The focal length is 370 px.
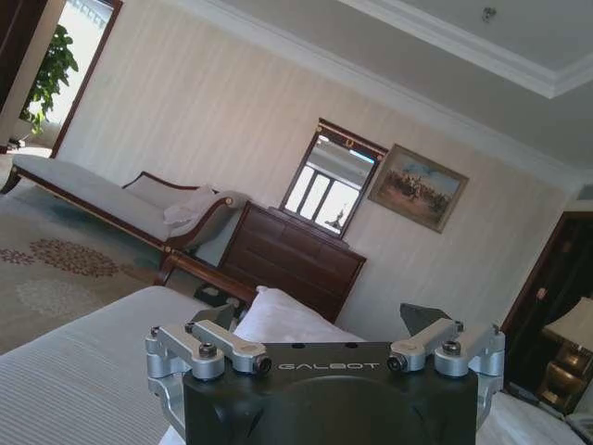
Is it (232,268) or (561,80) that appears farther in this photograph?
(232,268)

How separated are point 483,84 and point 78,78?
15.623 feet

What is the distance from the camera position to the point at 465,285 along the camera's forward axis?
3.605m

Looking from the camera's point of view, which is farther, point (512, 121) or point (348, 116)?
point (348, 116)

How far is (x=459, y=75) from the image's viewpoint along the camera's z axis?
9.236ft

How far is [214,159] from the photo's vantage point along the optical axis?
3684 millimetres

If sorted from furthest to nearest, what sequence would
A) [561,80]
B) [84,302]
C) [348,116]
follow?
[348,116] → [561,80] → [84,302]

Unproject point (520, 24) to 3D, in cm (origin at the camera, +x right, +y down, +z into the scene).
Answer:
(135.0, -123.8, 220.8)

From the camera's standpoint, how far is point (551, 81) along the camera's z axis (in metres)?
2.529

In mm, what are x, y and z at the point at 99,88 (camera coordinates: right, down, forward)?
(-2037, -1423, 3705)

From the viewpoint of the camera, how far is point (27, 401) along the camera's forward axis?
750 mm

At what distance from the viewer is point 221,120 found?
12.024 ft

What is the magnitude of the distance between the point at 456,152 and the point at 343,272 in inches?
64.98

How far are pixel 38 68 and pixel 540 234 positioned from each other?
570.2 cm

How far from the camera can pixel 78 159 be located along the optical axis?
3.738 m

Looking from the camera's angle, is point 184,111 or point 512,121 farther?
point 184,111

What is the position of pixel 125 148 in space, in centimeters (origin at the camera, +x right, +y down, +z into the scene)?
(-177.1, -80.6, 371.7)

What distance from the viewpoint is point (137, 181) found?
3623 millimetres

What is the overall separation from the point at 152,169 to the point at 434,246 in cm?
293.7

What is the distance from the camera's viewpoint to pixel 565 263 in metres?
3.381

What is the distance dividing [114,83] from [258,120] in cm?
153.5

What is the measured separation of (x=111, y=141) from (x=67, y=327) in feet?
10.427

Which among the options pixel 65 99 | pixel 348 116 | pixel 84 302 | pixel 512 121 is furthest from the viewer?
pixel 65 99
